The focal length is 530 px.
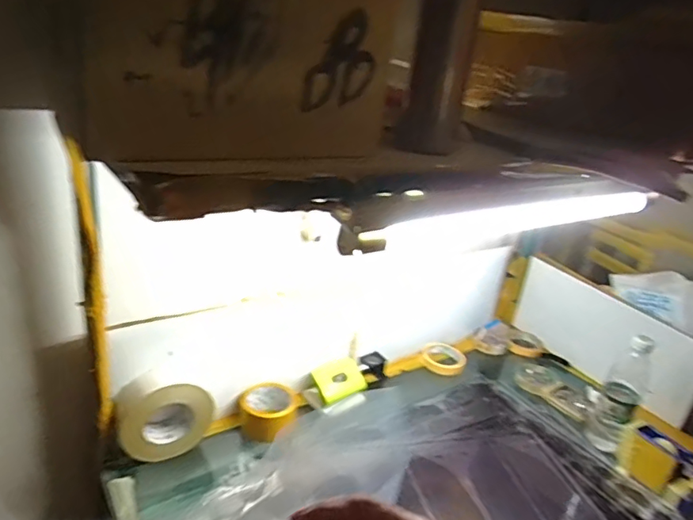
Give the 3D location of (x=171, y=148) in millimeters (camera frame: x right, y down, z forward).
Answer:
(-136, -86, 402)

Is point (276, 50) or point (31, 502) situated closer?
point (276, 50)

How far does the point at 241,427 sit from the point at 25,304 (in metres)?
0.426

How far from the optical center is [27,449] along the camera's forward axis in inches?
32.13

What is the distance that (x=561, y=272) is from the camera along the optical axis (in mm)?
1269

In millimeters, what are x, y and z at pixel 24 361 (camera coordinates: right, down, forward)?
(-478, 149, 761)

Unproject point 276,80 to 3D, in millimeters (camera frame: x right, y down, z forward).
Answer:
(-57, -145, 424)

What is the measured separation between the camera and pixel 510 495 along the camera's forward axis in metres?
0.888

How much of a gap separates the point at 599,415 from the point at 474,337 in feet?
1.181

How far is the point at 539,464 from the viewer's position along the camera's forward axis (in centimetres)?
96.2

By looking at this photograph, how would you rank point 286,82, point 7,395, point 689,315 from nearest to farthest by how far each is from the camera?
point 286,82 → point 7,395 → point 689,315

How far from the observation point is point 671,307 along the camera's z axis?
3.639 feet

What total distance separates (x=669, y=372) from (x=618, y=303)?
0.168 meters

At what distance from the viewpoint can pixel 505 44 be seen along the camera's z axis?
1.004m

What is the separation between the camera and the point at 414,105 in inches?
23.28

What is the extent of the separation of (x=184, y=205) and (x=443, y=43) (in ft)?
1.108

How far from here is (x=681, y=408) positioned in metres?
1.110

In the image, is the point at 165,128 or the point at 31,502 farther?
the point at 31,502

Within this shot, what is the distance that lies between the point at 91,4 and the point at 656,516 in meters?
1.067

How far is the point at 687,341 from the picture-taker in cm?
106.0

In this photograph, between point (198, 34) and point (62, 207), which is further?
point (62, 207)

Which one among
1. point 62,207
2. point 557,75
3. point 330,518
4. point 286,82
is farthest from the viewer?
point 557,75

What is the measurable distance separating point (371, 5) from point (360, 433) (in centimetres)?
75.3
